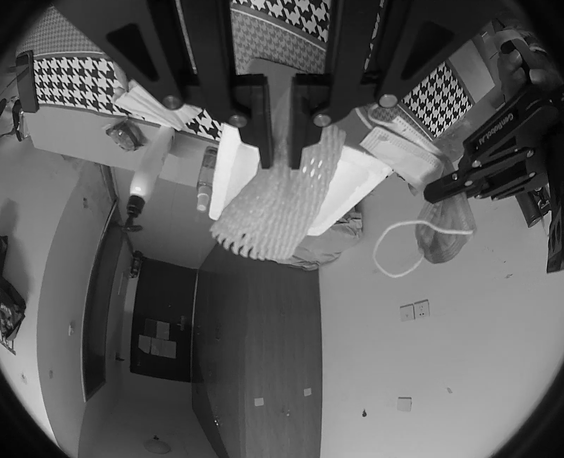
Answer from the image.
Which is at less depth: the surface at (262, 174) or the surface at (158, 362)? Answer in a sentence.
The surface at (262, 174) and the surface at (158, 362) differ in depth, and the closer of them is the surface at (262, 174).
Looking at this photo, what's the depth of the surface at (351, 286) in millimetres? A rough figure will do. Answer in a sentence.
Along the camera's viewing axis, the surface at (351, 286) is 1294 mm out.
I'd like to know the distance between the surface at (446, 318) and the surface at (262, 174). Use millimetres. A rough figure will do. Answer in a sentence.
The 3D distance between the surface at (446, 318) and the surface at (262, 174) comes to 1058 mm.
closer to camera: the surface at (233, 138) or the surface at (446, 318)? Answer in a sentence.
Comparing how far the surface at (233, 138) and the surface at (446, 318) are from the camera, the nearer is the surface at (233, 138).
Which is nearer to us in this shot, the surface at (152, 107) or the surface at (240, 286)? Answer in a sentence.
The nearer to the camera, of the surface at (152, 107) and the surface at (240, 286), is the surface at (152, 107).
